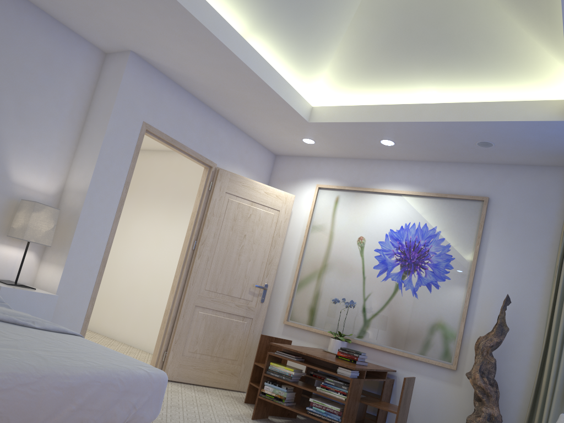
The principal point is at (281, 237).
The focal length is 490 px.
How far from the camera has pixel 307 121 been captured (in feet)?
14.0

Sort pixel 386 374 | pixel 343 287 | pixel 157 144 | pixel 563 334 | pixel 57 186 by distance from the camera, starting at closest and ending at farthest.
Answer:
1. pixel 563 334
2. pixel 57 186
3. pixel 386 374
4. pixel 343 287
5. pixel 157 144

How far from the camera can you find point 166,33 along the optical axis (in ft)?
10.9

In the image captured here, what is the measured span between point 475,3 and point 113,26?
245 cm

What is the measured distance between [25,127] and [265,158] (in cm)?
247

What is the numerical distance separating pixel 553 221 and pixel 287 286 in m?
2.44

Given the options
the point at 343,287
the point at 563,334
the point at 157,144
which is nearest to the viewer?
the point at 563,334

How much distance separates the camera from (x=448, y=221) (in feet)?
14.0

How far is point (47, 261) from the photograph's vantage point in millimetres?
3615

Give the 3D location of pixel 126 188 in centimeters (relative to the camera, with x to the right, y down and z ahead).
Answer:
(-122, -39, 385)

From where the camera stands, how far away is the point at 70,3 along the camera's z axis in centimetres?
325

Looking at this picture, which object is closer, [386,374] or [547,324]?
[547,324]

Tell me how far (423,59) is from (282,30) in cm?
107

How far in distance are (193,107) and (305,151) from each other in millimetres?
1293

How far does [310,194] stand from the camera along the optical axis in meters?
5.08

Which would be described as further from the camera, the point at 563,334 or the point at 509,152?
the point at 509,152

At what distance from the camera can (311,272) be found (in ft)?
15.9

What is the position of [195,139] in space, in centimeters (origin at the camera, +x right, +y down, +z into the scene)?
(-78, -88, 440)

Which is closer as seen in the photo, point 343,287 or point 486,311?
point 486,311

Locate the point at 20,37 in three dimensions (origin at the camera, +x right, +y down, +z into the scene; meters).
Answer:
(-1.79, -1.37, 3.33)

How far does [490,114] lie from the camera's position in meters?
3.45

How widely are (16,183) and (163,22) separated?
5.00 ft

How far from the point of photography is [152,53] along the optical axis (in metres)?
3.68
